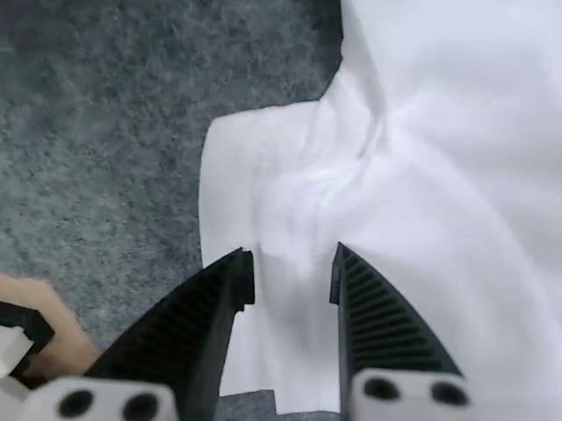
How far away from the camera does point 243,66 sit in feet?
0.340

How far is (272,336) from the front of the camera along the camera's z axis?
0.149 metres

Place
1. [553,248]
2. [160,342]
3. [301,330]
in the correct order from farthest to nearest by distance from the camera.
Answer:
[301,330]
[553,248]
[160,342]

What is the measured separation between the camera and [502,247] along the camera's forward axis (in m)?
0.118

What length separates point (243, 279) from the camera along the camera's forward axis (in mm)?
125

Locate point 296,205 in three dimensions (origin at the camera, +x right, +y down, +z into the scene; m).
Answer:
(0.006, 0.000, 0.121)

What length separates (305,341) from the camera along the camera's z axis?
0.483ft

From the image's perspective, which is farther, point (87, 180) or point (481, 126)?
point (87, 180)

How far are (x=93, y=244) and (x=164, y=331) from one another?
5.8 cm

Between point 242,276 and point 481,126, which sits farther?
point 242,276

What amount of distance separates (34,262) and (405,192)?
0.129 meters

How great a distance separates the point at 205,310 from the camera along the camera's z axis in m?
0.103

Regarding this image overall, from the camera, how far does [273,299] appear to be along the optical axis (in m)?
0.139

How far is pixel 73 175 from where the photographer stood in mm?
124

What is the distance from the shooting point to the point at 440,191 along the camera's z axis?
113 mm

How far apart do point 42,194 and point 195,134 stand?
0.185ft

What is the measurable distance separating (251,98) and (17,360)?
0.449 feet

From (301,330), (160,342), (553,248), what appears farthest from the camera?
(301,330)

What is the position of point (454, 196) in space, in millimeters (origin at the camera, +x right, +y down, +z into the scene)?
(50, -3, 113)

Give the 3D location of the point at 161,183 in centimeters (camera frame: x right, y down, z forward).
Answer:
(-3.5, -0.7, 12.3)

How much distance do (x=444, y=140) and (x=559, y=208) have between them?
38 millimetres

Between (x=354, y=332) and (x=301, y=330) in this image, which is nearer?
(x=354, y=332)

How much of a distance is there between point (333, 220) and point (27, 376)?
0.162 m
